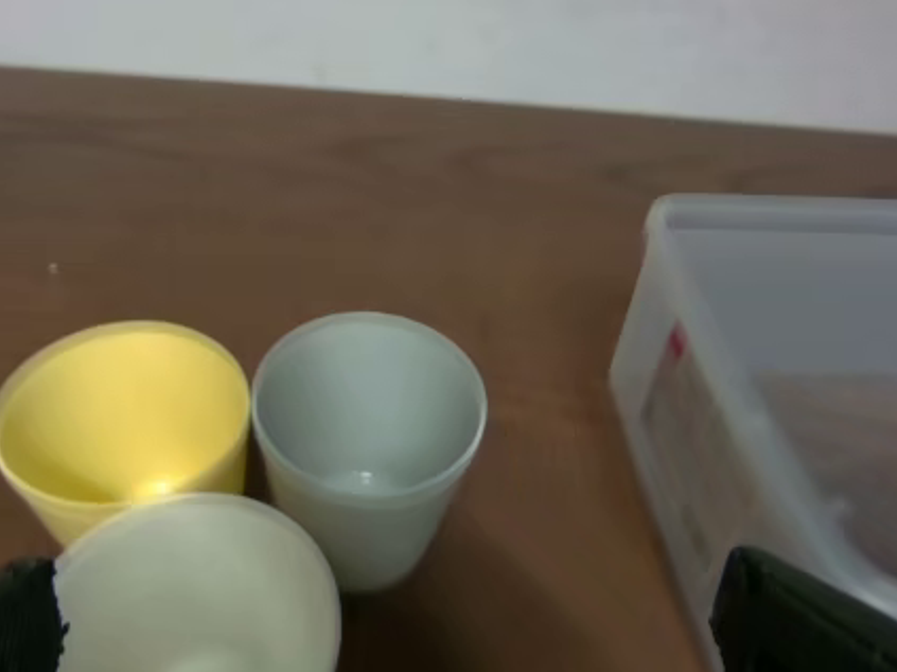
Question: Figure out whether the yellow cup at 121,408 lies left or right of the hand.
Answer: left

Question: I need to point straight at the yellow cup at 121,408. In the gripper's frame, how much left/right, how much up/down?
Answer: left by 9.2cm and down by 6.0cm

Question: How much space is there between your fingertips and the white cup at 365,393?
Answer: 17.3cm

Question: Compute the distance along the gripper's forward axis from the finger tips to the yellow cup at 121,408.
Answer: 14.5cm

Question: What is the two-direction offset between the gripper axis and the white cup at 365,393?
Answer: left by 0.3cm and down by 6.3cm

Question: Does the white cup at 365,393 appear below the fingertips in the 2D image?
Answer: no

